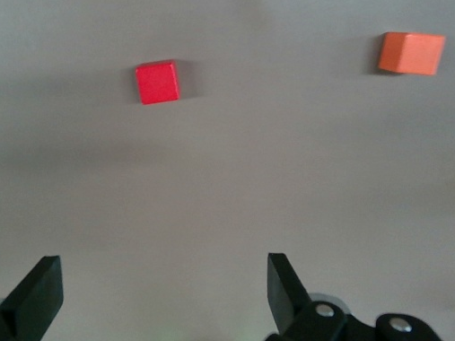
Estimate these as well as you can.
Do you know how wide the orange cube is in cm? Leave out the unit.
5.1
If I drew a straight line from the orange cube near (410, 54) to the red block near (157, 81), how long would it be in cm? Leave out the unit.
32.1
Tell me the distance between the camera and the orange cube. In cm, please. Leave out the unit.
43.3
